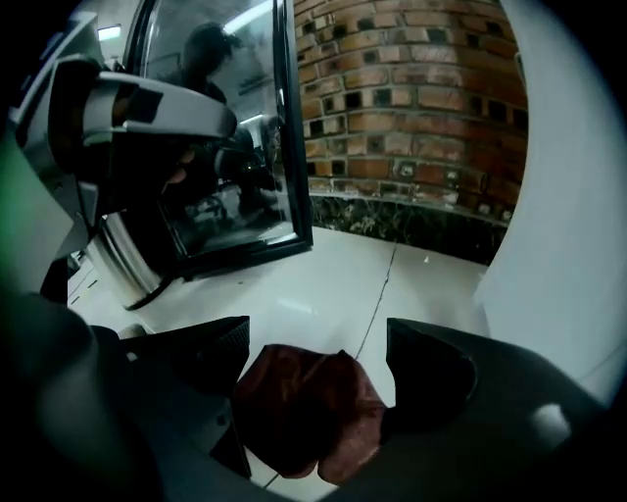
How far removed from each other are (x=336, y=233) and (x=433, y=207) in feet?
0.944

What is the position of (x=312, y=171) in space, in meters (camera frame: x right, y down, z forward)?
(-0.013, -0.246, 0.449)

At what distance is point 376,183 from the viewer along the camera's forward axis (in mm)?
366

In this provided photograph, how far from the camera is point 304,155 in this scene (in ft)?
0.877

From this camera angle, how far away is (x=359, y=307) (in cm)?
24.2

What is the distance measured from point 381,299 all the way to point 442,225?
254 mm

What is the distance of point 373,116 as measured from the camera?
278 millimetres

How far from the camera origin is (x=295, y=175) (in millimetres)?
287

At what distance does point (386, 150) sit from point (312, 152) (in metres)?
0.221

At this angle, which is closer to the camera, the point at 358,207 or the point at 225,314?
the point at 225,314

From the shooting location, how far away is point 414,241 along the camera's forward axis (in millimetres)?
365

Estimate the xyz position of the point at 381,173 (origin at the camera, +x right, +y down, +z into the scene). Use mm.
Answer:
(170, -192, 344)

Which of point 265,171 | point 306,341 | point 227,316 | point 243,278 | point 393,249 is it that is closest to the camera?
point 306,341

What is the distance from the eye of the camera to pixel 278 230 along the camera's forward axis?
351 millimetres

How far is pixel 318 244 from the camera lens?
1.403 ft

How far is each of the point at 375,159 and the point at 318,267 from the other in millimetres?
309

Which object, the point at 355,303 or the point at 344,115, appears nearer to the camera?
the point at 355,303
